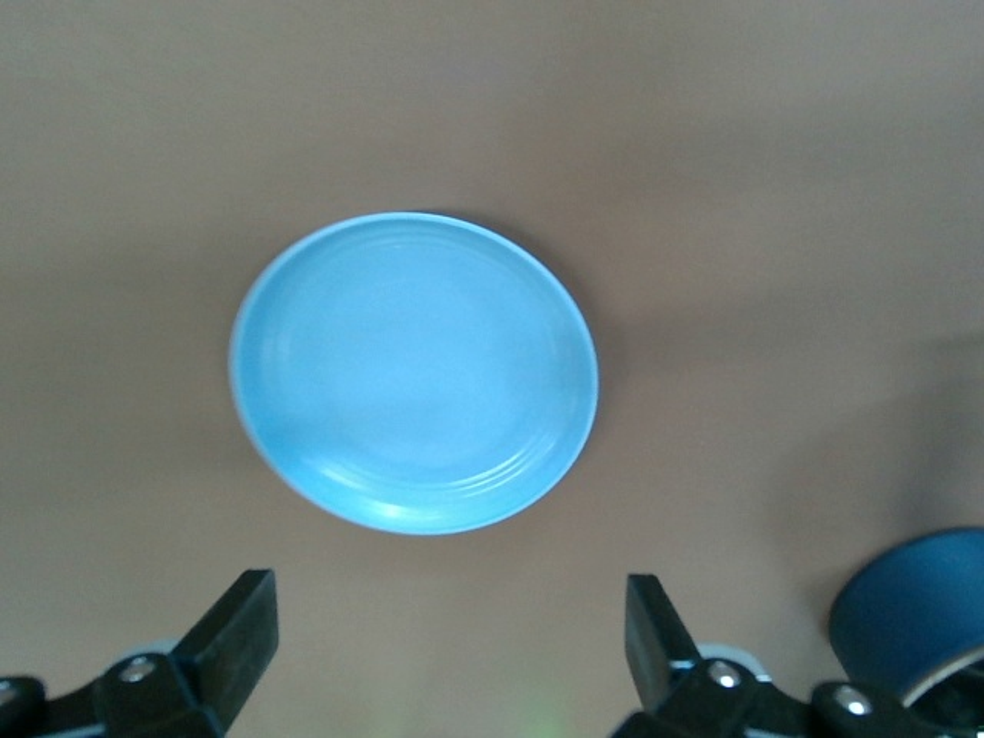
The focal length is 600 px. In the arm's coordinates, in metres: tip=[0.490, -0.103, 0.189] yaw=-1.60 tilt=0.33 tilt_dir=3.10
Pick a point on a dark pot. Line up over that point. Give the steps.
Dark pot: pixel (914, 609)
Where the gripper would land: (473, 336)
Offset right in the image ≈ 0.274 m
Offset up in the image ≈ -0.173 m
Image right, in the arm's axes = (cos(yaw), sin(yaw)) = (cos(-1.60), sin(-1.60)) = (-0.029, -1.000)
Image up, in the arm's axes = (-sin(yaw), cos(yaw)) = (1.000, -0.029)
Move = offset right · image right + offset up · image up = 0.274 · (-0.029, -1.000) + (-0.173) · (1.000, -0.029) = (-0.181, -0.269) m
Goal = tip + move = (0.490, -0.103) + (-0.181, -0.269) = (0.309, -0.372) m
Length of the move = √((-0.181)² + (-0.269)²) = 0.324 m
Lined up before moving (within 0.02 m)? 0.324 ≥ 0.02, so no
